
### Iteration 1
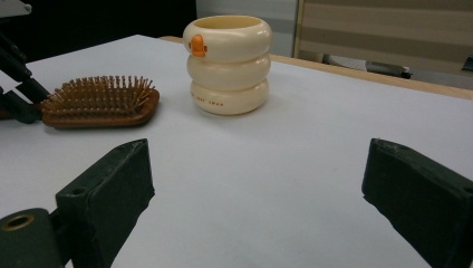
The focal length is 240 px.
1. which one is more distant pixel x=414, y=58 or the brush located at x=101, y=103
Pixel x=414, y=58
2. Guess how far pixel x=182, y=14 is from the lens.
1516 mm
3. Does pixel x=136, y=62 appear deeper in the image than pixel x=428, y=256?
Yes

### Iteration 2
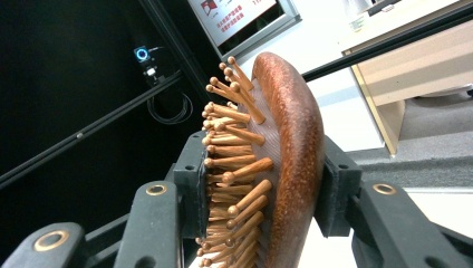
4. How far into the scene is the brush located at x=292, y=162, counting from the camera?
74 mm

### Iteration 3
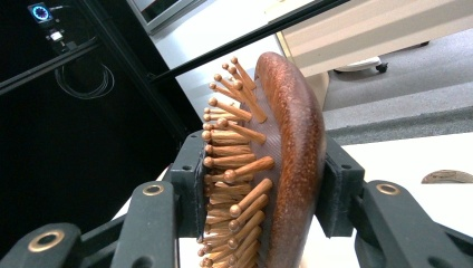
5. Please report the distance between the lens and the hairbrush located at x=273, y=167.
85 mm

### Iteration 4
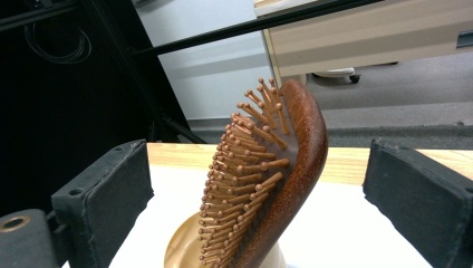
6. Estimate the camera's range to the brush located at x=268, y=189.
107 mm
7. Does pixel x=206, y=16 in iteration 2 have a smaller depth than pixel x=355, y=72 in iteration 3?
Yes
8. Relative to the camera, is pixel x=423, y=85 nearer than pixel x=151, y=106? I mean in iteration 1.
No
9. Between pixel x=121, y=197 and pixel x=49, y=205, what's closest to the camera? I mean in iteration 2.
Pixel x=49, y=205
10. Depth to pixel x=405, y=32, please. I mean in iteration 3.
1058 mm
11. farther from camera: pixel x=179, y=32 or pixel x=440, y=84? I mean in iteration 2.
Pixel x=179, y=32
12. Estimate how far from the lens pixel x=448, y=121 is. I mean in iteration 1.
276 mm
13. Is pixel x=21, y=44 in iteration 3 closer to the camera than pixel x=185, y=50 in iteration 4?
Yes
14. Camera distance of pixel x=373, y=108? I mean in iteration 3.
1357 mm
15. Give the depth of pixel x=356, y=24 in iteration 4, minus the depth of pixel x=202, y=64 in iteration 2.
-348 mm
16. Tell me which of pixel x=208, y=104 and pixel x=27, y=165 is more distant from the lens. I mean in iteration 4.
Pixel x=208, y=104
